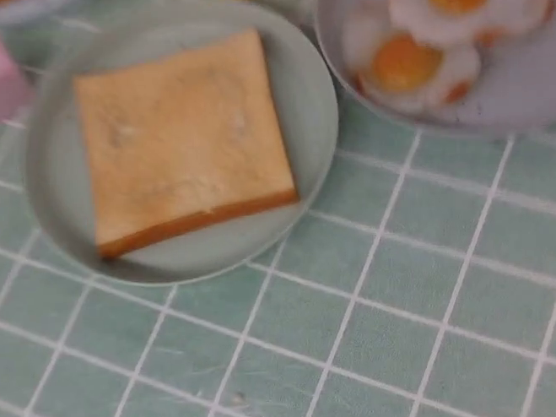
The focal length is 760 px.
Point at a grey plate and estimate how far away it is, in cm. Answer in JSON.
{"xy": [180, 25], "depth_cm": 51.0}
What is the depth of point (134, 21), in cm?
50.5
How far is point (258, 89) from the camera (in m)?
0.44
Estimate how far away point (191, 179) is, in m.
0.42
